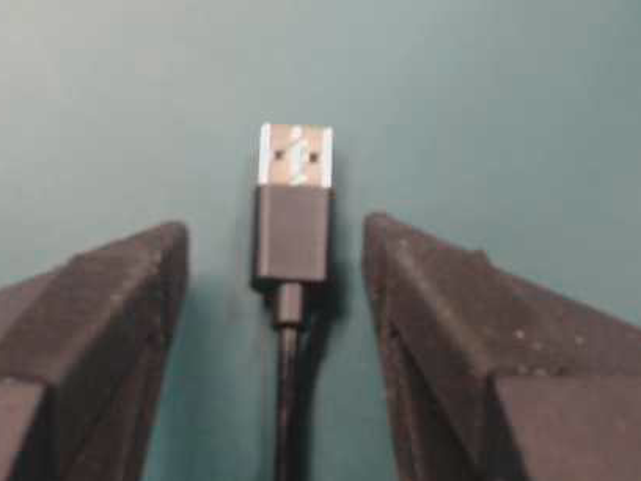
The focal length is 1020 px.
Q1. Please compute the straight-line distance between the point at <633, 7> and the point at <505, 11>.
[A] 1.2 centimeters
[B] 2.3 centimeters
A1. [B]

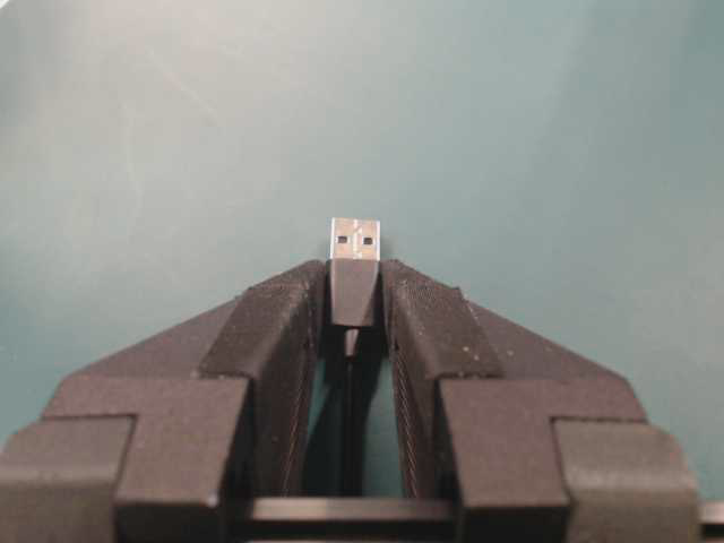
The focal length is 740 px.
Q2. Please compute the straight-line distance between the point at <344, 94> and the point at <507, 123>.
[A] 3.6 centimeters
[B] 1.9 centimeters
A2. [A]

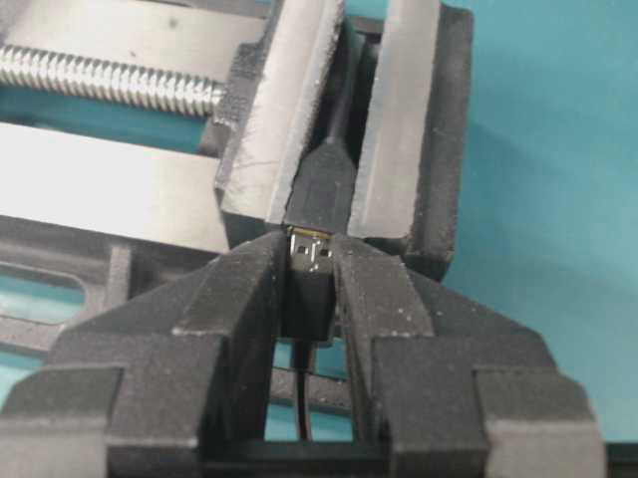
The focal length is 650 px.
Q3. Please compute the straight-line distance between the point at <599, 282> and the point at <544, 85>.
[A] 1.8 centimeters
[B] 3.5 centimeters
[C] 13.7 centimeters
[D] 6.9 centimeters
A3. [D]

